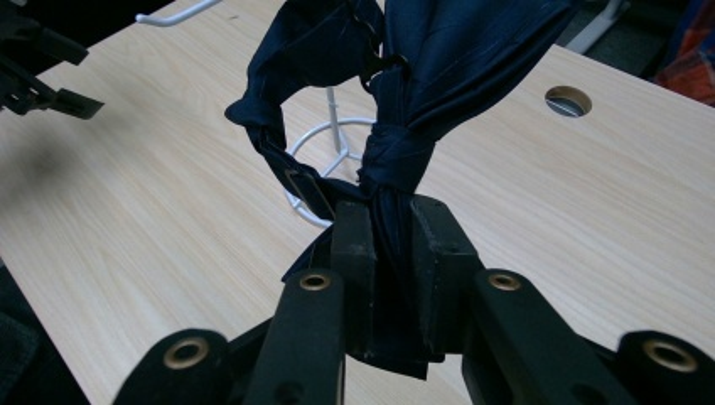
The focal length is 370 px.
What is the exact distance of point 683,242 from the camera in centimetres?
31.8

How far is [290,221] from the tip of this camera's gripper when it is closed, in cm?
24.8

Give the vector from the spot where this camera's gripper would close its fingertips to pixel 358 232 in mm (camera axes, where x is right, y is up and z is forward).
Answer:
(-8, 0, -27)

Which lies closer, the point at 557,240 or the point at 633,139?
the point at 557,240

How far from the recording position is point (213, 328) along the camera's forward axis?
30.0 centimetres

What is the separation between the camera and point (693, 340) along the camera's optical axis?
27.8cm

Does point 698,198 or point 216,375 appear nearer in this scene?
point 216,375

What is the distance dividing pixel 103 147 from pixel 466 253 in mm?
464

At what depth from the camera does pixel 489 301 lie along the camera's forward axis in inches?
2.58

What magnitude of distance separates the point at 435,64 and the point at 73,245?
0.396 metres

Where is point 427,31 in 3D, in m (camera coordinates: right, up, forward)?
(0.018, 0.044, 0.094)

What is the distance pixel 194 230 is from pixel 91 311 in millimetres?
106

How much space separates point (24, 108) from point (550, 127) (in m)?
0.500

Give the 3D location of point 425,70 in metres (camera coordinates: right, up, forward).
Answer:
(0.017, 0.033, 0.092)

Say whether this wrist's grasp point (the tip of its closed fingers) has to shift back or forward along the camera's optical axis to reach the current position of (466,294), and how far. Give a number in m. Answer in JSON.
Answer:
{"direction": "back", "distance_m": 0.037}

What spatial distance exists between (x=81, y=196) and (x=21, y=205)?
0.062 metres

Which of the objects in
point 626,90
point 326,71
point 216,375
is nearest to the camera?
point 216,375

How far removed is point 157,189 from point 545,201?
0.386 meters

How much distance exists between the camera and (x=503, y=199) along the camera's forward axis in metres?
0.349

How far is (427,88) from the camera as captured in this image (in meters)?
0.093

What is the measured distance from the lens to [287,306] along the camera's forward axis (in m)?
0.064

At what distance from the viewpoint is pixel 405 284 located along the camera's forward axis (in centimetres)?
9.5

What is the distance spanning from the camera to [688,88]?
2.650ft

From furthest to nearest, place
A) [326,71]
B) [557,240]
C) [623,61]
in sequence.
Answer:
[623,61] > [557,240] > [326,71]

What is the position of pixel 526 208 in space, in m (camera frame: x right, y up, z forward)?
(0.160, -0.006, 0.343)

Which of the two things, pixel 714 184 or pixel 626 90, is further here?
pixel 626 90

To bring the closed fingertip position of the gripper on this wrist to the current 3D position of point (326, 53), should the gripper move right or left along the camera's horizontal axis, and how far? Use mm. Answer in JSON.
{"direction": "left", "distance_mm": 18}
